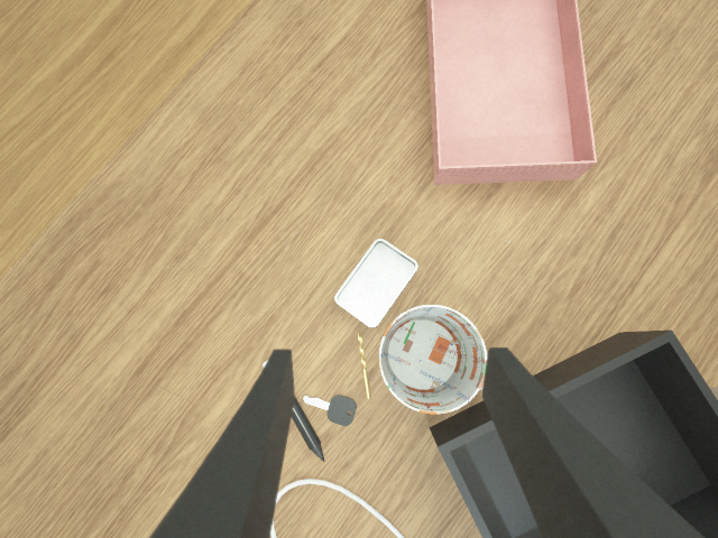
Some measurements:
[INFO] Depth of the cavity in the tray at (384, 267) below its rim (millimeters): 10
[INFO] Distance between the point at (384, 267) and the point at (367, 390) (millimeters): 124
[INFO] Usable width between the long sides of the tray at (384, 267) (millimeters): 48
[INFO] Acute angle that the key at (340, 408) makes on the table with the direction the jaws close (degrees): 17
